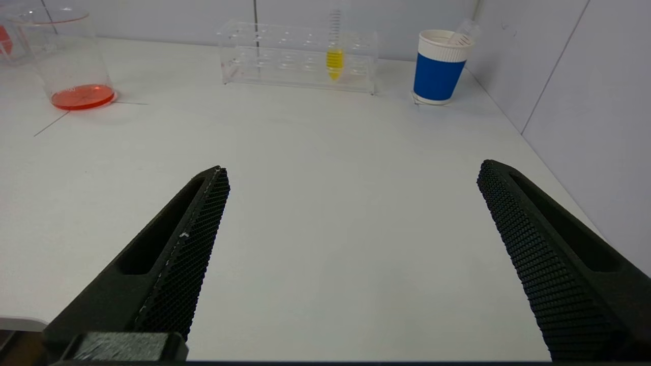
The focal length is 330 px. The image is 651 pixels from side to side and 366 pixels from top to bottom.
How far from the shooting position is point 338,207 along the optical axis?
0.31 meters

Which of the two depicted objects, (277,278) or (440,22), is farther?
(440,22)

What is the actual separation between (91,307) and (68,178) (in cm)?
32.4

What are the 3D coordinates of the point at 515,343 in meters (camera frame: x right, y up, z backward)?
(0.125, -0.104, -0.218)

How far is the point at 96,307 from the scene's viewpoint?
0.226 feet

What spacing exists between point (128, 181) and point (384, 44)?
1.710 ft

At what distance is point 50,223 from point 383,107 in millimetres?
404

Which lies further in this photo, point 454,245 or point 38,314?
point 454,245

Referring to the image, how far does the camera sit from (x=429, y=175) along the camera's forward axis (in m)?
0.36

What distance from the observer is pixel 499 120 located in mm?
477

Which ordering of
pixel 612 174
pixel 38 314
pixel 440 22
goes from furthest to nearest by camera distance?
1. pixel 440 22
2. pixel 612 174
3. pixel 38 314

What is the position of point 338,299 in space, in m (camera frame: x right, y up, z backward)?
(0.008, -0.080, -0.236)

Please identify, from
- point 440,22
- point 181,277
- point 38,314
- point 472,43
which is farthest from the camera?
point 440,22

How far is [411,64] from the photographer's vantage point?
2.090 feet

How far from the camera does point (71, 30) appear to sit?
0.38 meters

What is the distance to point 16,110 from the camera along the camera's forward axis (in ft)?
1.34

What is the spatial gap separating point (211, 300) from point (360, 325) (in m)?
0.10

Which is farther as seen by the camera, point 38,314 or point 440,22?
point 440,22

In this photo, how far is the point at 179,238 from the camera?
0.291 feet

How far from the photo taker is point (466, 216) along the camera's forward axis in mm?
312

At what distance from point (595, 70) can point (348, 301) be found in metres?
0.33

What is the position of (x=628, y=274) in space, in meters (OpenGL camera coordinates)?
(0.066, -0.019, -0.072)

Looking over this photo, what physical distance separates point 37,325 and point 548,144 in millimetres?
502
